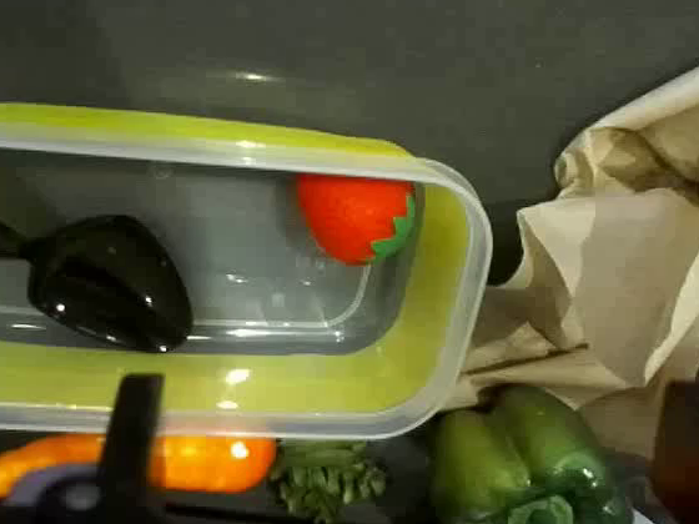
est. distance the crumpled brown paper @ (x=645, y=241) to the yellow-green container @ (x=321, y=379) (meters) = 0.144
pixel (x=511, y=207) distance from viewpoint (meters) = 0.420
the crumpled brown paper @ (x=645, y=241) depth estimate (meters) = 0.390
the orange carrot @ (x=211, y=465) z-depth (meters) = 0.386
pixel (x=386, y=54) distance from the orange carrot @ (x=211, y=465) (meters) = 0.186
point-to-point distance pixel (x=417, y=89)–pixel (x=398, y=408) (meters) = 0.132
